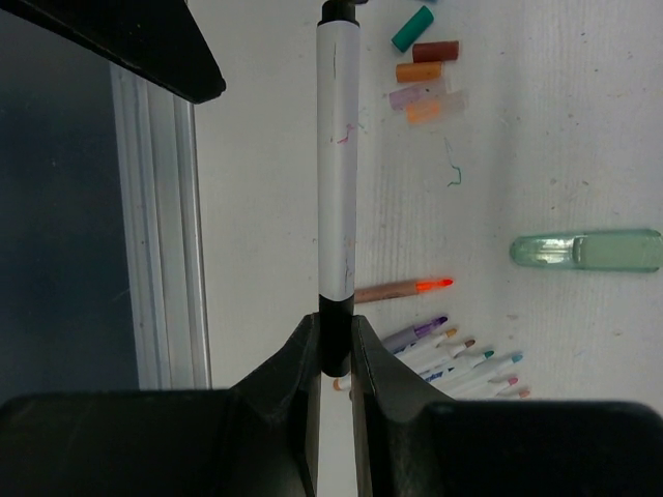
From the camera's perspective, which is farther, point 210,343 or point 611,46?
point 210,343

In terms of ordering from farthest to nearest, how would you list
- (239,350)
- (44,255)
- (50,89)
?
(44,255) → (50,89) → (239,350)

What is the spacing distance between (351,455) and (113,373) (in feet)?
0.899

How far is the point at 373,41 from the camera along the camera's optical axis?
29.6 centimetres

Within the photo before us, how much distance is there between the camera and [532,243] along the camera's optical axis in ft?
0.902

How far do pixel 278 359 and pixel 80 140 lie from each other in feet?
1.385

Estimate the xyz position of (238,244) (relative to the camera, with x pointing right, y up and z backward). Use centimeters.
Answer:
(-9.0, 0.9, -36.2)

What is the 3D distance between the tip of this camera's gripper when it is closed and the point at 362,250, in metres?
0.175

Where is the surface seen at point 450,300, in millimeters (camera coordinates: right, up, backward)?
(82, -34, -303)

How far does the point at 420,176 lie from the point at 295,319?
158mm

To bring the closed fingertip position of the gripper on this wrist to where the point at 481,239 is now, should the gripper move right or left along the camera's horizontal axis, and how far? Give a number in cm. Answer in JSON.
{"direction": "right", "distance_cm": 10.2}

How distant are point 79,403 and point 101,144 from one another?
0.441m

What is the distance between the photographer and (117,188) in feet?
1.308

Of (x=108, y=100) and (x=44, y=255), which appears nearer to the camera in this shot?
(x=108, y=100)

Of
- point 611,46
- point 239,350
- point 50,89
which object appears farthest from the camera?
point 50,89

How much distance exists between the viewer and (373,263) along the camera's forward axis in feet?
1.050

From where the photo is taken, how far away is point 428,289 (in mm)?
303

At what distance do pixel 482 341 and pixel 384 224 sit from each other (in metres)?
0.113

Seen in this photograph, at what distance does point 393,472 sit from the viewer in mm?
42

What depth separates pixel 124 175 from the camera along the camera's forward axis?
0.393 m

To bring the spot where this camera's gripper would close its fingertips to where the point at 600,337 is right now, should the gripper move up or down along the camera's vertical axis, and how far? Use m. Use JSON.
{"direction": "down", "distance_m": 0.037}

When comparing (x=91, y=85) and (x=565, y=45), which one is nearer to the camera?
(x=565, y=45)

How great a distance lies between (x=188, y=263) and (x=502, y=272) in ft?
0.903

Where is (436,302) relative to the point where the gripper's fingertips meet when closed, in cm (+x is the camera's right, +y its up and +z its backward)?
(7.4, -1.8, -15.8)

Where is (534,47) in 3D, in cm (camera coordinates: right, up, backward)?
(12.6, 13.5, -26.1)

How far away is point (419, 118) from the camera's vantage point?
289mm

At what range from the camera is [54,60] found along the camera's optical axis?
406 mm
